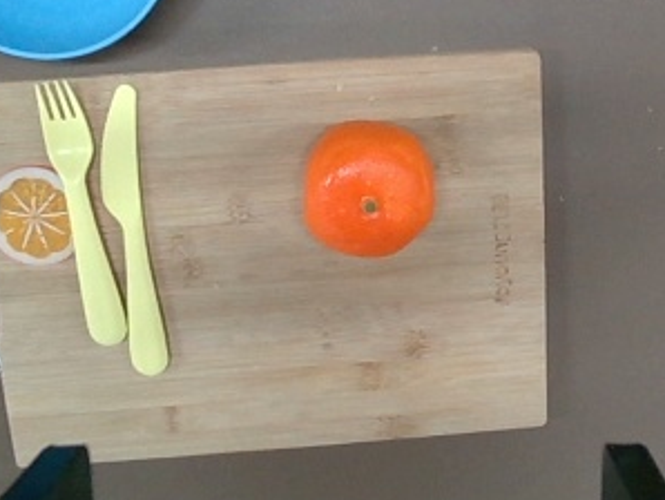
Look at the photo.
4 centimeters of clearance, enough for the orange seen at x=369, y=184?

No

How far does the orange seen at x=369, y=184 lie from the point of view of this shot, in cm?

~44.5 centimeters

